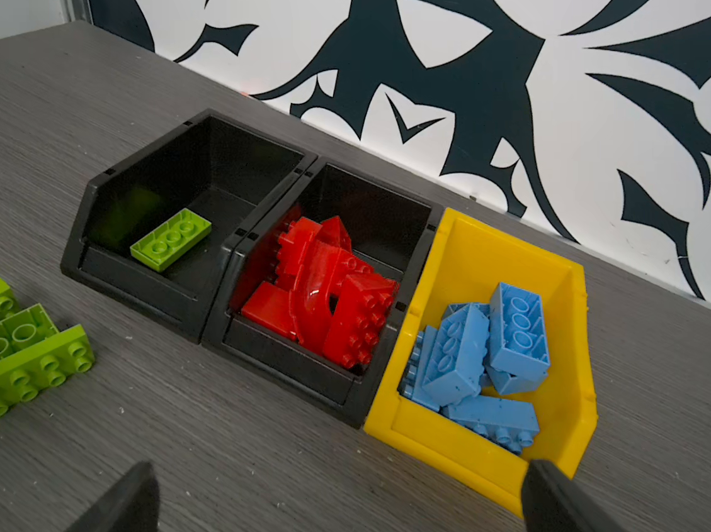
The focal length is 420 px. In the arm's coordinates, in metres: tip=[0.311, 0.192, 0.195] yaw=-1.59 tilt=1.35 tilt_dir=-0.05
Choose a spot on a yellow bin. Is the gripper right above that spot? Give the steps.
Yellow bin: pixel (460, 460)
Spot straight below the gripper: below the image
Gap right in the image ≈ 0.086 m
Gap up in the image ≈ 0.078 m
Image right, in the arm's axes = (cos(yaw), sin(yaw)) = (cos(-1.59), sin(-1.59)) = (-0.019, -1.000)
Image up, in the arm's axes = (-sin(yaw), cos(yaw)) = (1.000, -0.019)
Move = gap right × image right + gap up × image up = 0.086 × (-0.019, -1.000) + 0.078 × (1.000, -0.019) = (0.076, -0.087) m
Target = tip + move = (0.311, 0.192) + (0.076, -0.087) = (0.387, 0.105) m
Length of the move = √(0.076² + (-0.087)²) = 0.116 m
Lined up (within 0.02 m)? 0.116 ≥ 0.02, so no
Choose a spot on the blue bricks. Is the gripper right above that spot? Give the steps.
Blue bricks: pixel (480, 356)
Spot straight below the gripper: below the image
Gap right in the image ≈ 0.099 m
Gap up in the image ≈ 0.127 m
Image right, in the arm's axes = (cos(yaw), sin(yaw)) = (cos(-1.59), sin(-1.59)) = (-0.019, -1.000)
Image up, in the arm's axes = (-sin(yaw), cos(yaw)) = (1.000, -0.019)
Move = gap right × image right + gap up × image up = 0.099 × (-0.019, -1.000) + 0.127 × (1.000, -0.019) = (0.125, -0.101) m
Target = tip + move = (0.311, 0.192) + (0.125, -0.101) = (0.436, 0.091) m
Length of the move = √(0.125² + (-0.101)²) = 0.161 m
Lined up (within 0.02 m)? 0.161 ≥ 0.02, so no
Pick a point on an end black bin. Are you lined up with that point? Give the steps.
End black bin: pixel (80, 245)
Spot straight below the gripper: below the image
Gap right in the image ≈ -0.183 m
Gap up in the image ≈ 0.194 m
Image right, in the arm's axes = (cos(yaw), sin(yaw)) = (cos(-1.59), sin(-1.59)) = (-0.019, -1.000)
Image up, in the arm's axes = (-sin(yaw), cos(yaw)) = (1.000, -0.019)
Move = gap right × image right + gap up × image up = -0.183 × (-0.019, -1.000) + 0.194 × (1.000, -0.019) = (0.197, 0.179) m
Target = tip + move = (0.311, 0.192) + (0.197, 0.179) = (0.508, 0.371) m
Length of the move = √(0.197² + 0.179²) = 0.266 m
Lined up (within 0.02 m)? 0.266 ≥ 0.02, so no
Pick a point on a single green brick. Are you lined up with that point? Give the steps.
Single green brick: pixel (169, 237)
Spot straight below the gripper: below the image
Gap right in the image ≈ -0.141 m
Gap up in the image ≈ 0.244 m
Image right, in the arm's axes = (cos(yaw), sin(yaw)) = (cos(-1.59), sin(-1.59)) = (-0.019, -1.000)
Image up, in the arm's axes = (-sin(yaw), cos(yaw)) = (1.000, -0.019)
Move = gap right × image right + gap up × image up = -0.141 × (-0.019, -1.000) + 0.244 × (1.000, -0.019) = (0.247, 0.136) m
Target = tip + move = (0.311, 0.192) + (0.247, 0.136) = (0.558, 0.328) m
Length of the move = √(0.247² + 0.136²) = 0.282 m
Lined up (within 0.02 m)? 0.282 ≥ 0.02, so no
